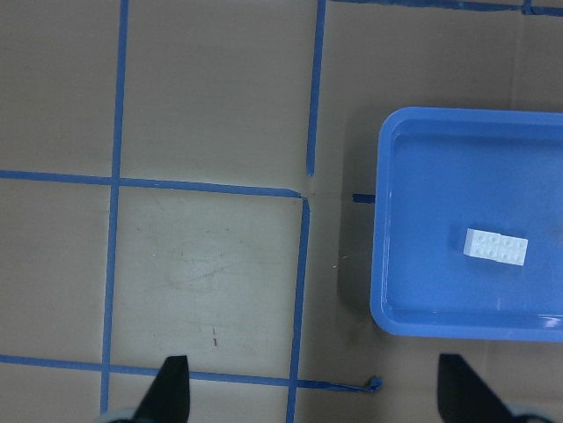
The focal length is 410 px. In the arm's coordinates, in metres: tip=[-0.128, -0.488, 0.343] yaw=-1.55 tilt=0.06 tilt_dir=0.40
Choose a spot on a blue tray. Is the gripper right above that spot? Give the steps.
Blue tray: pixel (458, 171)
Where the gripper would land: (300, 245)
Error right in the image ≈ 0.193 m
Error up in the image ≈ 0.090 m
Image right, in the arm's axes = (cos(yaw), sin(yaw)) = (cos(-1.55), sin(-1.55)) = (0.021, -1.000)
Image up, in the arm's axes = (-sin(yaw), cos(yaw)) = (1.000, 0.021)
Move = error right · image right + error up · image up = 0.193 · (0.021, -1.000) + 0.090 · (1.000, 0.021) = (0.094, -0.191) m
Target = tip + move = (-0.128, -0.488) + (0.094, -0.191) = (-0.034, -0.679) m
Length of the move = √(0.094² + (-0.191)²) = 0.213 m
Lined up (within 0.02 m)? 0.213 ≥ 0.02, so no
